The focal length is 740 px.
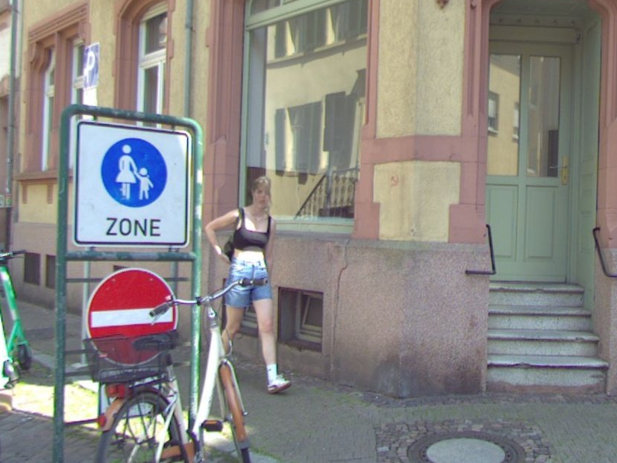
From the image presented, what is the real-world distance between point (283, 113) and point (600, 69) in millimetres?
4017

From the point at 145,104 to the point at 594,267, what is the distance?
6.64m

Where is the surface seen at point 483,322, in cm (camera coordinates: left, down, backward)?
(-138, 68, -570)

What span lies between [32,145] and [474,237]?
981cm

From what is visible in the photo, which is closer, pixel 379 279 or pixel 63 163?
pixel 63 163

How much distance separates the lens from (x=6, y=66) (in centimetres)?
1440

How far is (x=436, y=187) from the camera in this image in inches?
230

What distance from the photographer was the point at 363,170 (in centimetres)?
625

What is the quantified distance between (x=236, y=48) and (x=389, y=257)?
140 inches

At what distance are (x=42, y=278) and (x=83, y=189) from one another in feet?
27.0

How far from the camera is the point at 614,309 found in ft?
18.5

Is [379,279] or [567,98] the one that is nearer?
[379,279]

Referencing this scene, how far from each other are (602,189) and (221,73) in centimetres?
434

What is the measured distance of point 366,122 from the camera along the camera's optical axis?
6.34m

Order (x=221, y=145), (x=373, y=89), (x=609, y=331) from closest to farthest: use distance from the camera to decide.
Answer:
(x=609, y=331) < (x=373, y=89) < (x=221, y=145)

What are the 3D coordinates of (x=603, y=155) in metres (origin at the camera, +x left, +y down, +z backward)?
(-2.47, -0.61, -5.98)

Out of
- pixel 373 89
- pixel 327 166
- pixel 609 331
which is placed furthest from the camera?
pixel 327 166

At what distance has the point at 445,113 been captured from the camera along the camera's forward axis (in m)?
5.85

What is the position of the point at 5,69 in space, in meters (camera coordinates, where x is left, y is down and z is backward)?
(5.58, -2.91, -14.40)

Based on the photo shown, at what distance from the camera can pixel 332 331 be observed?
650cm

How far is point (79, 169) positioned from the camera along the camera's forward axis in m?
4.63

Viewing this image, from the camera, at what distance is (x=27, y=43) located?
13353 millimetres

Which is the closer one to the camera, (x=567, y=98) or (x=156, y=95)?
(x=567, y=98)
